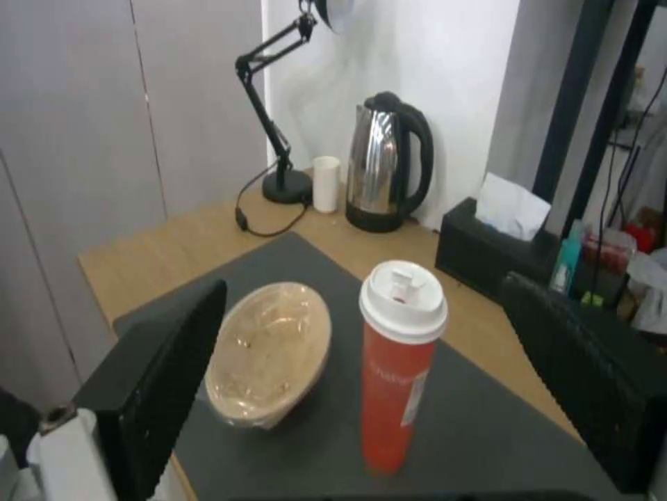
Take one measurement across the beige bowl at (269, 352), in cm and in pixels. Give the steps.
Physical size ≈ 20.1 cm
Endpoints: (246, 425), (292, 282)
Size in pixels = √((292 − 246)² + (425 − 282)²) = 150 px
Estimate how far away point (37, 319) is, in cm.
114.4
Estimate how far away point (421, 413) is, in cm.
47.3
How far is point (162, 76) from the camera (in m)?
1.09
